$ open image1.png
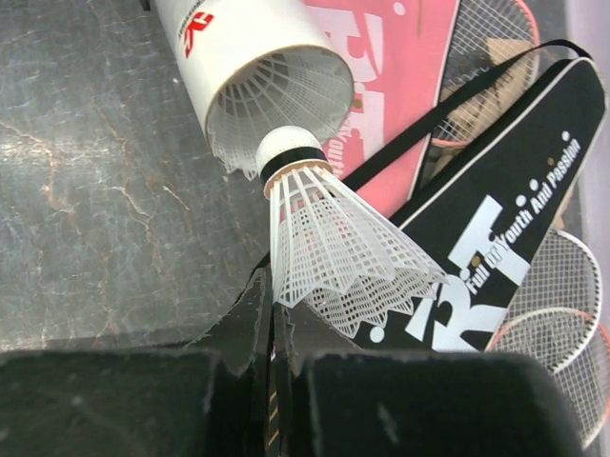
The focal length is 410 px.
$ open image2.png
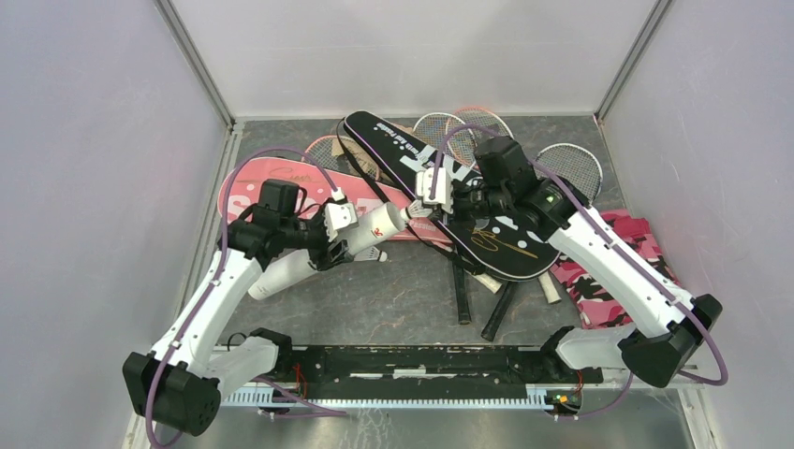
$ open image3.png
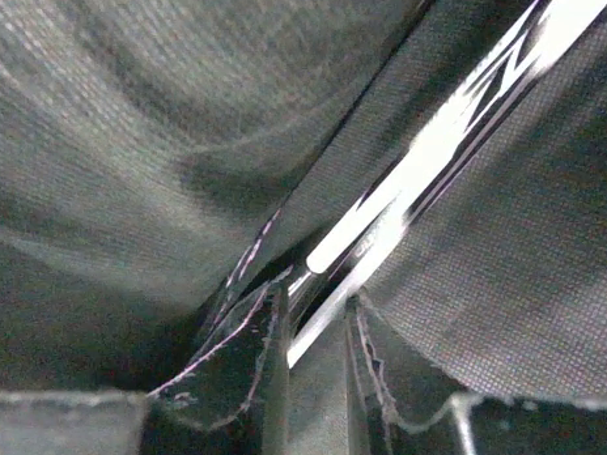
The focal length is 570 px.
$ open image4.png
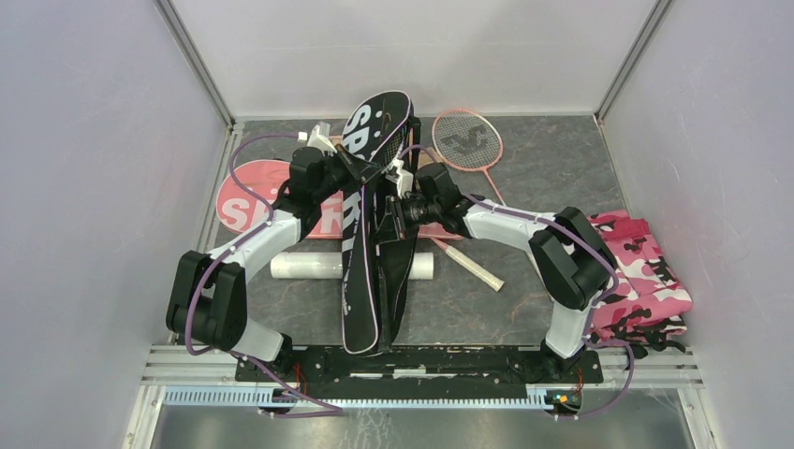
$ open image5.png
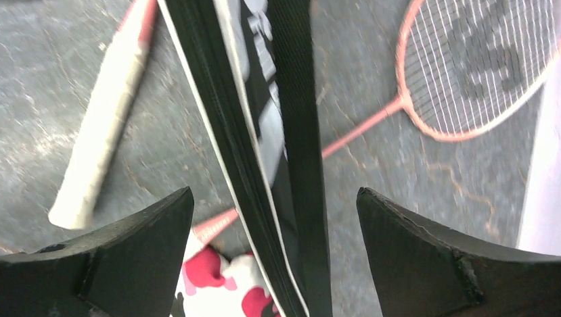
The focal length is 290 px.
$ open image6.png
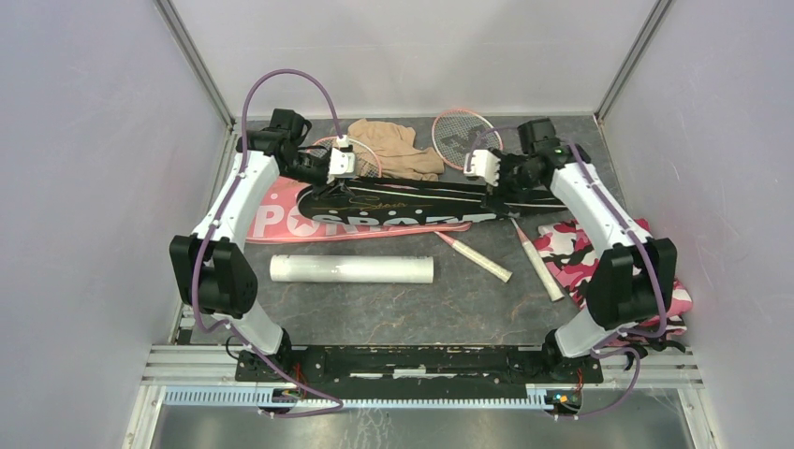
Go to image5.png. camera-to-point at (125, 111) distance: 0.229 m
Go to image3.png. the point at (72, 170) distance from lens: 0.119 m
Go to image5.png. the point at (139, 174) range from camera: 0.265 m
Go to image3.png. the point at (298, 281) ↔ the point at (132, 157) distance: 0.067 m
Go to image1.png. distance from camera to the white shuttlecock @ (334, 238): 0.123 m
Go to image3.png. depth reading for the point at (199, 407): 0.072 m
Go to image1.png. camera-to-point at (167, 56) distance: 0.406 m
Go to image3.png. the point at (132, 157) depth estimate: 0.115 m
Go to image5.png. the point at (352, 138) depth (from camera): 0.313 m
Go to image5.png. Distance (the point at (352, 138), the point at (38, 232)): 0.310 m
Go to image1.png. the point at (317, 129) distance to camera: 0.193 m
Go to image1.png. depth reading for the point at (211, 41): 0.156 m
